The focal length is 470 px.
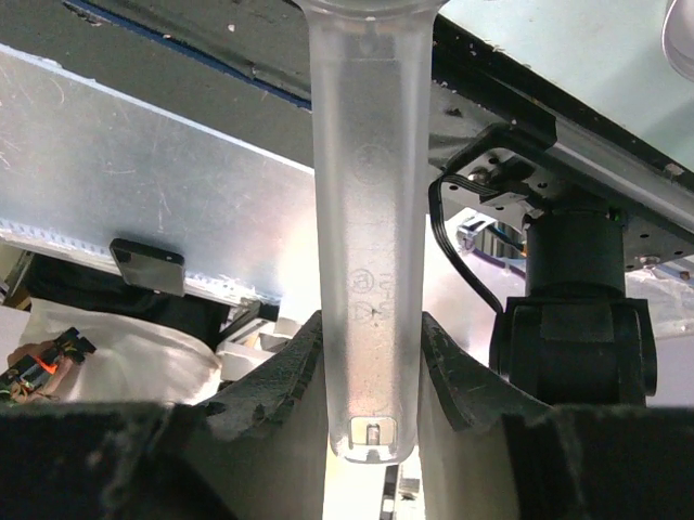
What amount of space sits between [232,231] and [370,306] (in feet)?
1.253

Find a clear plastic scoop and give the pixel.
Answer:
(367, 216)

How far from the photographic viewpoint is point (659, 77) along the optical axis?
213mm

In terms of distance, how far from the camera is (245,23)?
229 millimetres

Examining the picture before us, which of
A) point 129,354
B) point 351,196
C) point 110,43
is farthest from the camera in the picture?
point 129,354

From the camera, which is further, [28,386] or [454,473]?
[28,386]

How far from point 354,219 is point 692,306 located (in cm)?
48.5

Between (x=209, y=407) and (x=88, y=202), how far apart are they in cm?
45.4

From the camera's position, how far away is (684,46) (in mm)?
191

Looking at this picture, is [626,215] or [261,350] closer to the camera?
[626,215]

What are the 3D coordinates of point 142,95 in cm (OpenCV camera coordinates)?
(-12.4, -10.0, 29.1)

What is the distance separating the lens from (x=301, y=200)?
1.262ft

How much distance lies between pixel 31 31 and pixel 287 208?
0.659 ft

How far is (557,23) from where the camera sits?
198 millimetres

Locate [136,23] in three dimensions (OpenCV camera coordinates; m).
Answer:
(-0.107, -0.120, 0.242)

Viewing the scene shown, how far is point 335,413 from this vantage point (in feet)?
0.403

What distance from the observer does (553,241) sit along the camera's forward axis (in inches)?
11.64

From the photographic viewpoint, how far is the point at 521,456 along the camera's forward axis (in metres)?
0.044
